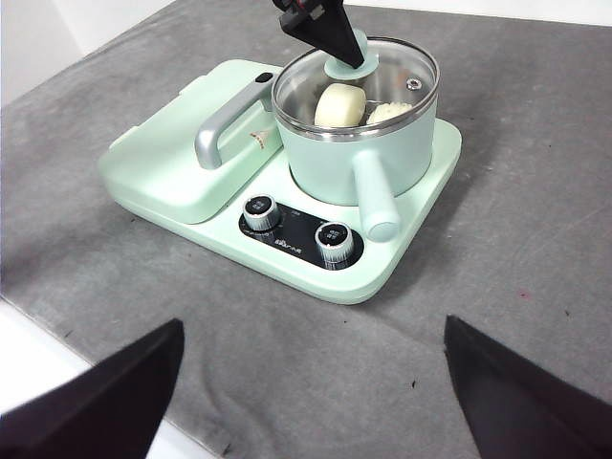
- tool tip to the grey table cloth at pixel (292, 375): 10.8 inches
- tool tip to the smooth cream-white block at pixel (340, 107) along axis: 13.1 inches
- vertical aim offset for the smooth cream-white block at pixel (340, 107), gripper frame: Up by 1.2 inches
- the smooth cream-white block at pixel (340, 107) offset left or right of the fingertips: Right by 1.0 inches
